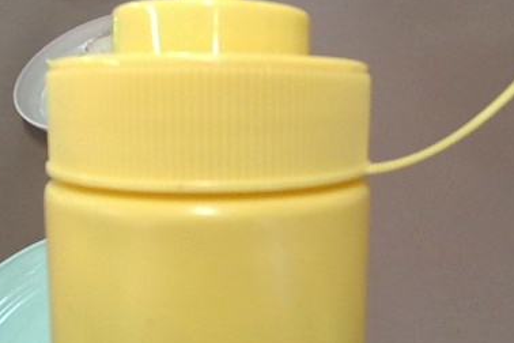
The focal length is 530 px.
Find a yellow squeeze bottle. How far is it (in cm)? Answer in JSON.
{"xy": [208, 162], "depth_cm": 6.9}
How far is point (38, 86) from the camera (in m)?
0.539
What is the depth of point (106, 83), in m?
0.069
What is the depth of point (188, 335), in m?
0.070
